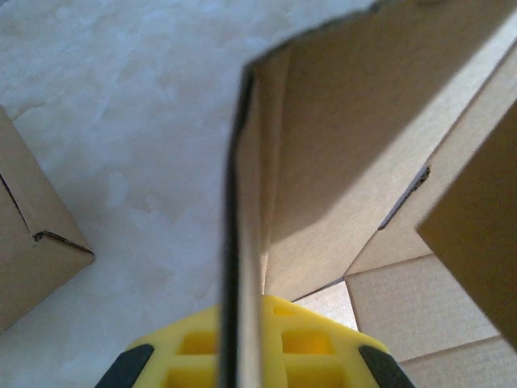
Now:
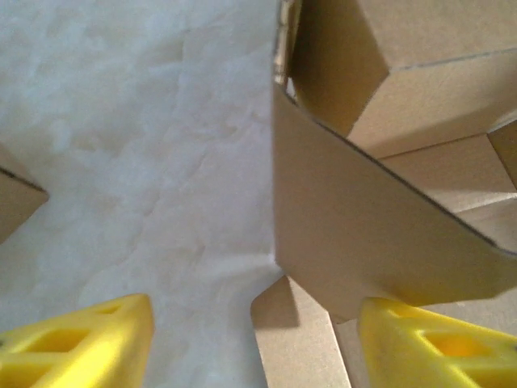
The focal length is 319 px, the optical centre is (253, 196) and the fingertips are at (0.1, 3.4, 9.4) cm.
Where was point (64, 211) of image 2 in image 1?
[108, 278]
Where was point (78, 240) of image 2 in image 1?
[119, 317]
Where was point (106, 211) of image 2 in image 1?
[154, 286]
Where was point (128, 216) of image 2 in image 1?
[178, 297]
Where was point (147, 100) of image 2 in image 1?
[214, 163]
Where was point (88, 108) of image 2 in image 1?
[149, 163]
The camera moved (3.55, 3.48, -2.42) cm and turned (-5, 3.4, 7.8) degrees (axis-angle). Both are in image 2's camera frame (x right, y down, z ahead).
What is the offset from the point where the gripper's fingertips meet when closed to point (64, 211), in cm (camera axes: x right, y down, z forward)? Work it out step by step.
Same point in image 1: (108, 278)
Lens distortion: small
Without the rotation = (108, 278) rotated by (5, -3.4, -7.8) degrees = (99, 271)
Shift in y = 271 - 211 = 60 px
Pixels from centre = 271 - 196 = 75 px
Depth = (focal length * move down - pixels from centre * move ahead) / shift = (319 * 3.48 - 75 * (-2.42)) / 60 = (1110.12 - (-181.5)) / 60 = 1291.62 / 60 = 21.5 cm
Right of the camera ~ -12.9 cm
Down from the camera ~ 1.0 cm
Offset = (right, down, depth) - fingertips = (-12.9, 1.0, 21.5) - (0.1, 3.4, 9.4) = (-13.0, -2.4, 12.1) cm
If I closed now, would that point be between the fingertips? no
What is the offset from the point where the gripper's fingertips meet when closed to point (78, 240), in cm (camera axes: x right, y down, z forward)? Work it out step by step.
Same point in image 1: (119, 317)
Lens distortion: small
Without the rotation = (119, 317) rotated by (5, -3.4, -7.8) degrees = (117, 307)
Shift in y = 307 - 240 = 67 px
Pixels from centre = 307 - 196 = 111 px
Depth = (focal length * move down - pixels from centre * move ahead) / shift = (319 * 3.48 - 111 * (-2.42)) / 67 = (1110.12 - (-268.62)) / 67 = 1378.74 / 67 = 20.6 cm
Right of the camera = (x - centre x) * depth / focal length = (78 - 253) * 20.6 / 319 = -11.3 cm
Down from the camera = (y - centre y) * depth / focal length = (240 - 196) * 20.6 / 319 = 2.8 cm
Offset = (right, down, depth) - fingertips = (-11.3, 2.8, 20.6) - (0.1, 3.4, 9.4) = (-11.4, -0.6, 11.2) cm
If I closed now, would that point be between the fingertips? no
